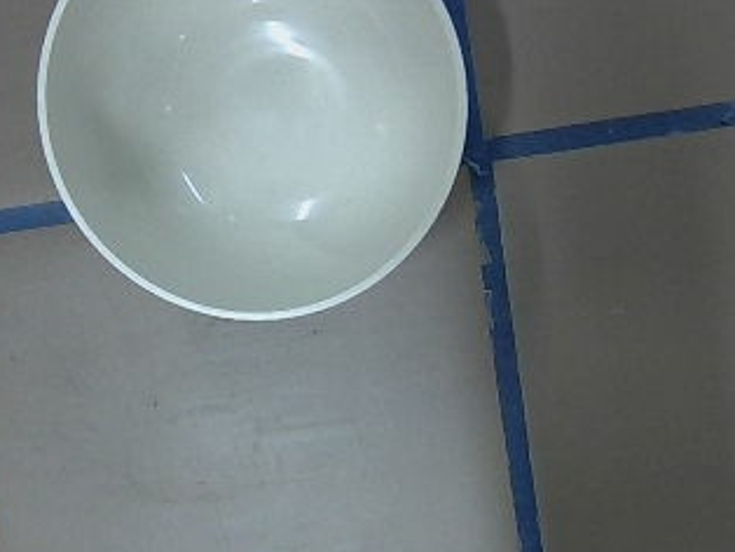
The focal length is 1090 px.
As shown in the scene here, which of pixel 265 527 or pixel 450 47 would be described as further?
pixel 265 527

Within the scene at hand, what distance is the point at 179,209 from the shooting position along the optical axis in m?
0.458

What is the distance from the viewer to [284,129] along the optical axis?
0.458m

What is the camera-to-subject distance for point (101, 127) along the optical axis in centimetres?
43.3

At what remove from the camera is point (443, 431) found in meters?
0.460

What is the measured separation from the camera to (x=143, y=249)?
1.397 ft

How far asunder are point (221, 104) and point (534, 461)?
0.200m

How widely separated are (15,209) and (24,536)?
14.2 cm

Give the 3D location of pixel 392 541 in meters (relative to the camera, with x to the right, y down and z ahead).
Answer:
(0.011, 0.116, 0.465)

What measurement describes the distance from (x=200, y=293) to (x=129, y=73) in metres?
0.095

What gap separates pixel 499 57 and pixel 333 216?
0.094m

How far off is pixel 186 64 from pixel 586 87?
164 millimetres

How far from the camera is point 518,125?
44.8 cm

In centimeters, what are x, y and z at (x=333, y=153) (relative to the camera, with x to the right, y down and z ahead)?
(-1.4, -5.1, 45.7)

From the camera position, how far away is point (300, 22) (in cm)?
45.0

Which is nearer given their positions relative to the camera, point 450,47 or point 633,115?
point 450,47

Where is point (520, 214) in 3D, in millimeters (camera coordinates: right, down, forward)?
(64, -26, 451)

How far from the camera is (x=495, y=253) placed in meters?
0.453

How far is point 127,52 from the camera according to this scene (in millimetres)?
438

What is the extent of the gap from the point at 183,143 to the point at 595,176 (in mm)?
171
